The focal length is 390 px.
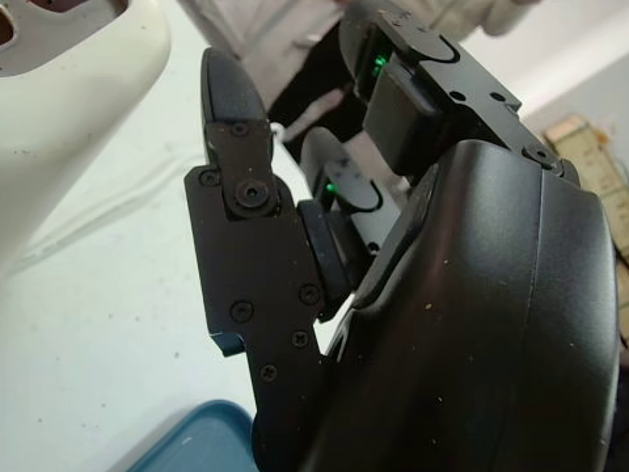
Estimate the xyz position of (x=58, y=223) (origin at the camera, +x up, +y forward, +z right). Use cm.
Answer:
(0.8, 24.5, -15.4)

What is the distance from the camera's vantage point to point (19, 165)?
8.2 cm

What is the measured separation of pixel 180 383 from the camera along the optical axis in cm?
25.8

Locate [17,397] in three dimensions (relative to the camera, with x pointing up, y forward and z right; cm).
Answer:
(-7.6, 19.2, -14.0)

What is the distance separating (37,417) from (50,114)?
6.78 inches

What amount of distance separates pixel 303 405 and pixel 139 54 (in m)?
0.111

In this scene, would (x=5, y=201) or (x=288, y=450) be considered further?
(x=5, y=201)

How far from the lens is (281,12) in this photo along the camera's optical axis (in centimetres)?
241.0

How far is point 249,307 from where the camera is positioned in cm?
7.4

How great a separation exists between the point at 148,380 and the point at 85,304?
0.190 ft

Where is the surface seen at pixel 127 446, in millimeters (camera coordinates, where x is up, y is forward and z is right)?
(-113, 218, -100)

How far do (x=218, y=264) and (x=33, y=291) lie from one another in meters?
0.195

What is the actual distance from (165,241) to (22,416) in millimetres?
138

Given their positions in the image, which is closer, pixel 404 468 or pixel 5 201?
pixel 404 468

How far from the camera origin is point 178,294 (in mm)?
287

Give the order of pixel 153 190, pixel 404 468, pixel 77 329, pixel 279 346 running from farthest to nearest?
pixel 153 190, pixel 77 329, pixel 279 346, pixel 404 468

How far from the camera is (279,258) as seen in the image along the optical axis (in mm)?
78

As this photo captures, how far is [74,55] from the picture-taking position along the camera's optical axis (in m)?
0.099

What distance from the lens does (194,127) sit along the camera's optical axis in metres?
0.387

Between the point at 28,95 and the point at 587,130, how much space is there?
295.3 cm

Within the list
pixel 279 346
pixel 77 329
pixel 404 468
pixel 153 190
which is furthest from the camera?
pixel 153 190

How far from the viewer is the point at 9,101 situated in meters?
0.081

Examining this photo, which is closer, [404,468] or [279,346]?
[404,468]
